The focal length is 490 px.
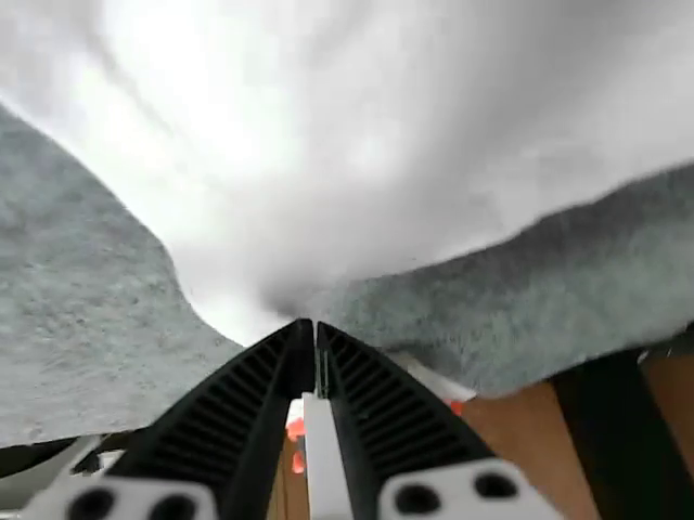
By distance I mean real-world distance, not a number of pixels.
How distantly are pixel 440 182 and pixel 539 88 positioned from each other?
36mm

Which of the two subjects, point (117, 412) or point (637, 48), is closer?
point (637, 48)

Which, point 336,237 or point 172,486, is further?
point 336,237

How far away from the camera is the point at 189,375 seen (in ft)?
0.739

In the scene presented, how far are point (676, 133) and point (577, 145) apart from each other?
31 millimetres

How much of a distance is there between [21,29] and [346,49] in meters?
0.065

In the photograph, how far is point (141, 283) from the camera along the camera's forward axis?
6.40 inches

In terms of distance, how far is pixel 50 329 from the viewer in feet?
0.581

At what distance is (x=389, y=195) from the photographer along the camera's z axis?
147 mm

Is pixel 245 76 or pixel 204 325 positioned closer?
pixel 245 76

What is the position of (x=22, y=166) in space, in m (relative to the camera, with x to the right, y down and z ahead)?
(-0.075, -0.021, 0.120)

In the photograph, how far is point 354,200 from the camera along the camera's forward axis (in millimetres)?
147

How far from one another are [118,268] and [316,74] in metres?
0.088

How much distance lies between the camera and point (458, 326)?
0.741 feet

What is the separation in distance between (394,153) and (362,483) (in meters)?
0.084

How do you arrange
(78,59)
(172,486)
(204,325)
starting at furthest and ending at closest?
(204,325), (78,59), (172,486)

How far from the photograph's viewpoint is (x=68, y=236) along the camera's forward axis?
140 mm

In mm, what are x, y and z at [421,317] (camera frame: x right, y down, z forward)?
(38, 28, 214)

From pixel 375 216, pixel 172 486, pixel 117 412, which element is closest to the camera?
pixel 172 486

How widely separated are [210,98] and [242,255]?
58mm

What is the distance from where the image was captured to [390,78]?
116 mm

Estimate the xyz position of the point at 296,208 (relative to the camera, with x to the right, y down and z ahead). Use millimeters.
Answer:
(-11, -13, 146)

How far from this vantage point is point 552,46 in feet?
0.379
